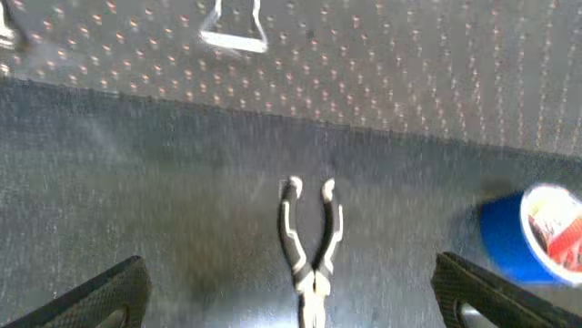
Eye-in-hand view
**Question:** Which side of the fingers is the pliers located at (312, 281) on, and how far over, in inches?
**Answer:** right: 0.7 in

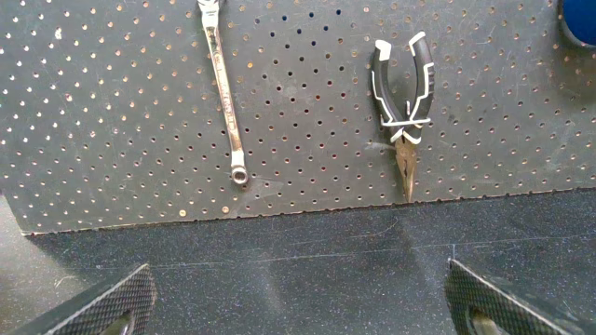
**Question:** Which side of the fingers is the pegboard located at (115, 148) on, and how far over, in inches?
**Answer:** left: 8.3 in

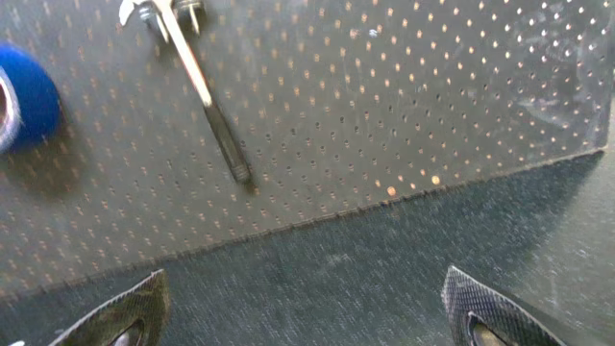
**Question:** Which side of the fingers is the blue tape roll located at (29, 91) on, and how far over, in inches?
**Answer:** left: 8.9 in

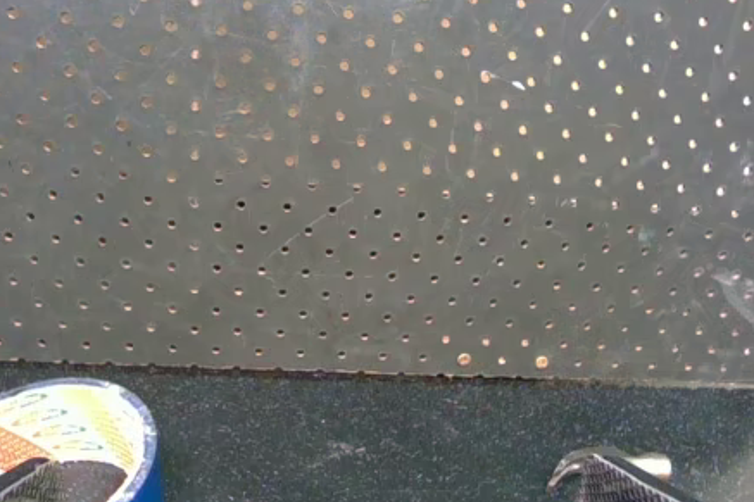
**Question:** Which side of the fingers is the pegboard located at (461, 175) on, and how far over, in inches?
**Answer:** right: 2.9 in

